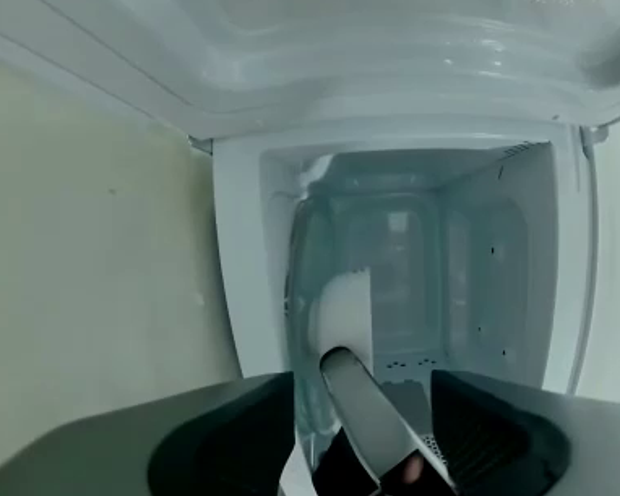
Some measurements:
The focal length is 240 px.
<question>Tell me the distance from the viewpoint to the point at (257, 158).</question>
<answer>The camera sees the point at (257, 158) at a depth of 0.133 meters.</answer>
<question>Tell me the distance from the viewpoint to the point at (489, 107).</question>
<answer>The camera sees the point at (489, 107) at a depth of 0.083 meters.</answer>
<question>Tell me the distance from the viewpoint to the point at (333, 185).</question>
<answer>The camera sees the point at (333, 185) at a depth of 0.313 meters.</answer>
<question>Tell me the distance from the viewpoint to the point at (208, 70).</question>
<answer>The camera sees the point at (208, 70) at a depth of 0.076 meters.</answer>
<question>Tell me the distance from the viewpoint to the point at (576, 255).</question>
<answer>The camera sees the point at (576, 255) at a depth of 0.092 meters.</answer>
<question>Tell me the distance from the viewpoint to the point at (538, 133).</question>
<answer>The camera sees the point at (538, 133) at a depth of 0.091 meters.</answer>
